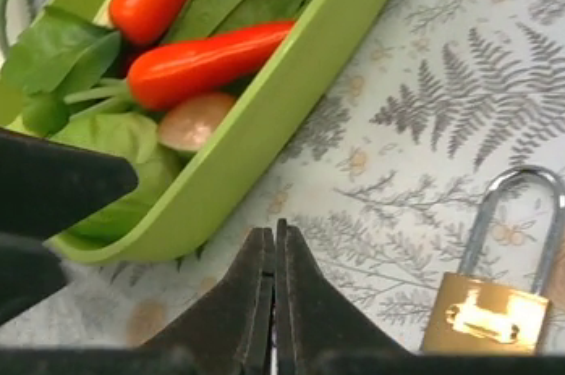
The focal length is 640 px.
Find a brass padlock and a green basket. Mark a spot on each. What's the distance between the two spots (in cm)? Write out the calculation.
Brass padlock: pixel (481, 319), depth ≈ 32.0 cm
Green basket: pixel (279, 97), depth ≈ 40.0 cm
Gap across the image ≈ 15.7 cm
Depth gap = 40.0 - 32.0 = 8.0 cm
Straight-line distance = sqrt(gap across the image^2 + depth gap^2) = sqrt(15.7^2 + 8.0^2) = 17.6 cm
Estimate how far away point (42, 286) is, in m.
0.163
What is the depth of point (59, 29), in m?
0.470
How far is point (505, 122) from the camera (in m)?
0.373
